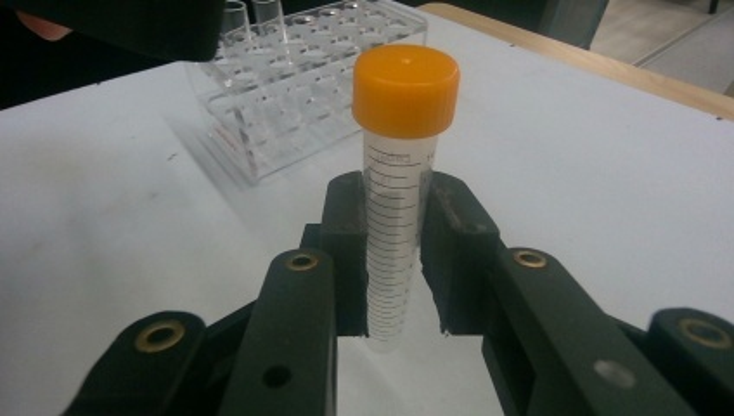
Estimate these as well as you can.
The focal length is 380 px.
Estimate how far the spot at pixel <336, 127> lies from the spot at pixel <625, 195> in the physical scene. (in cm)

Around 20.5 centimeters.

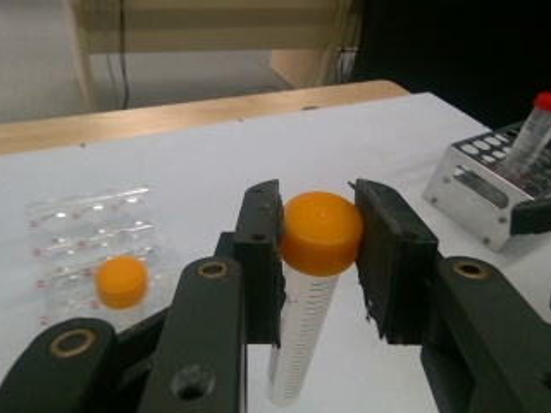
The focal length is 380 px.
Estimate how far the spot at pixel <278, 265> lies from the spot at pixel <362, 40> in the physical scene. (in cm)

Around 167.3 centimeters.

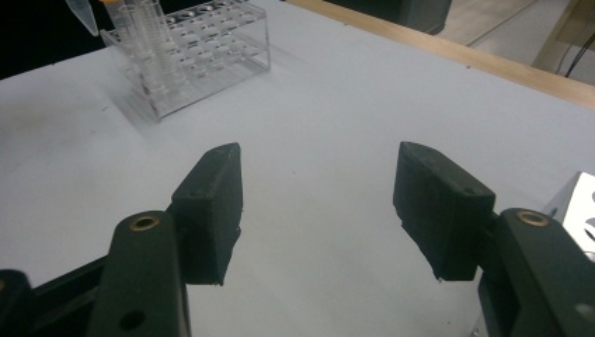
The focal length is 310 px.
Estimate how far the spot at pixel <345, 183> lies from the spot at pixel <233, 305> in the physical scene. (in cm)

Around 12.9 centimeters.

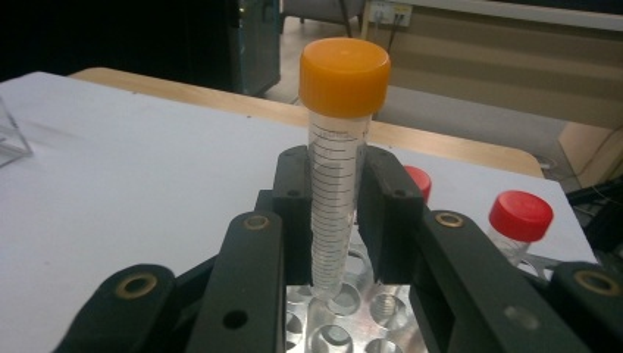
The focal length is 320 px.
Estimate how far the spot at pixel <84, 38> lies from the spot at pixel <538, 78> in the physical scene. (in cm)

Around 165.6 centimeters.

